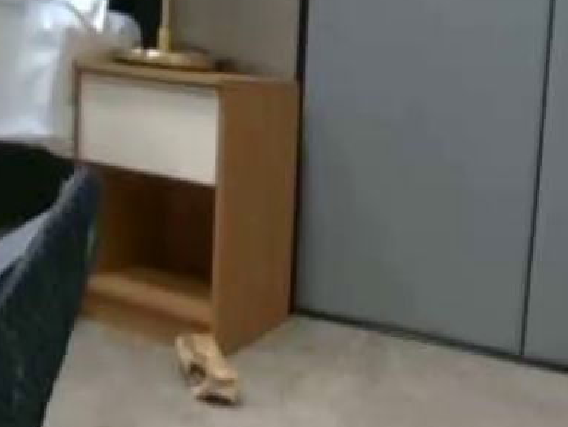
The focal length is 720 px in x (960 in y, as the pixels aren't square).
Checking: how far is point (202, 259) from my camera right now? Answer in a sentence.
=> From the lens, point (202, 259) is about 70.8 inches away.
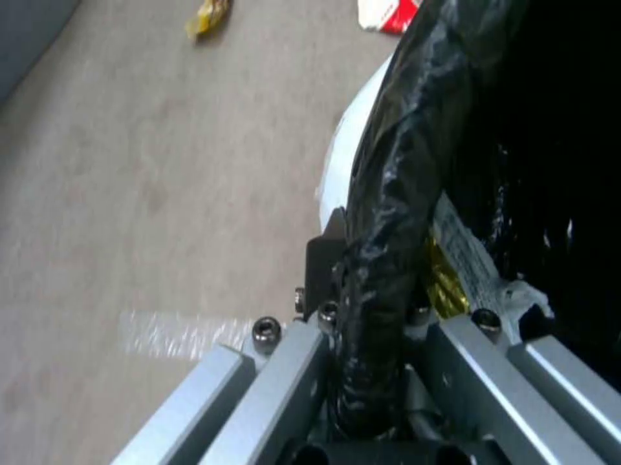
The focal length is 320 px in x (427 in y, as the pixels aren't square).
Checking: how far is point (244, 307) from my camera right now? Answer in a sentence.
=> From the lens, point (244, 307) is about 18.0 inches away.
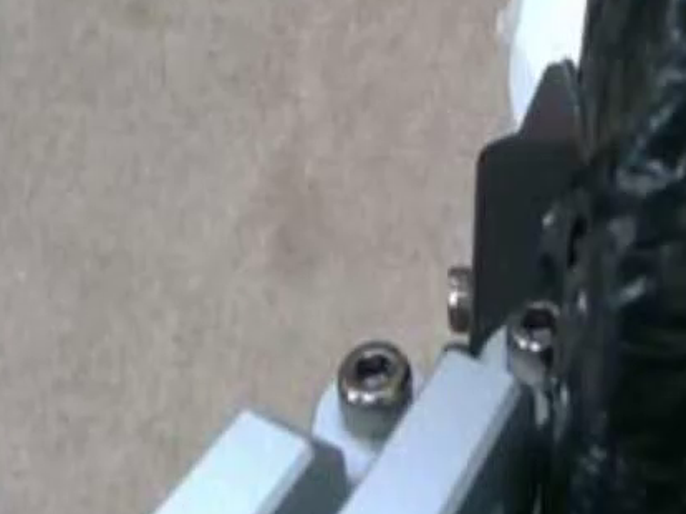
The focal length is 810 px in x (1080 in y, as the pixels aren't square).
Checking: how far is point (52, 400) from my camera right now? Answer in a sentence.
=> From the lens, point (52, 400) is about 20.0 inches away.
